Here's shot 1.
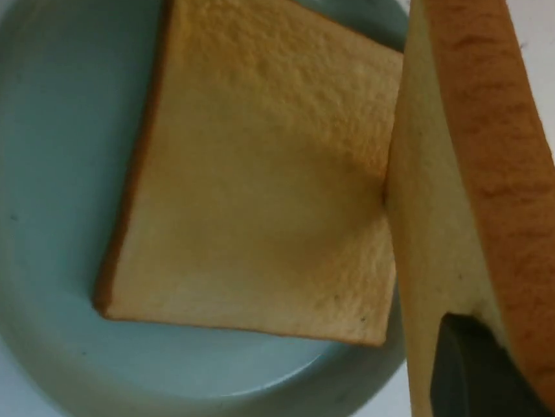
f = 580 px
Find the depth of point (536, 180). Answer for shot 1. Maybe 101 millimeters.
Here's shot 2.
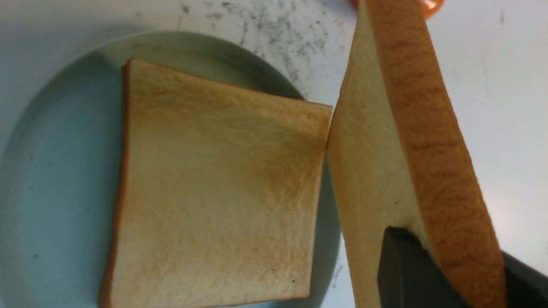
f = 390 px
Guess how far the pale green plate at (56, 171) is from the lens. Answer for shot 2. Depth: 163 millimeters.
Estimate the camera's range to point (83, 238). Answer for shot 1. I'd say 181 millimeters.
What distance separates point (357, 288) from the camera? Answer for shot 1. 215 millimeters or so.
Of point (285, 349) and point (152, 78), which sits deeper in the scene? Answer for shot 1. It's point (285, 349).
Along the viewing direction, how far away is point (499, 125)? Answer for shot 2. Somewhere near 535 millimeters.
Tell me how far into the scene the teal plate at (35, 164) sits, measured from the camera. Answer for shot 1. Somewhere near 172 millimeters.
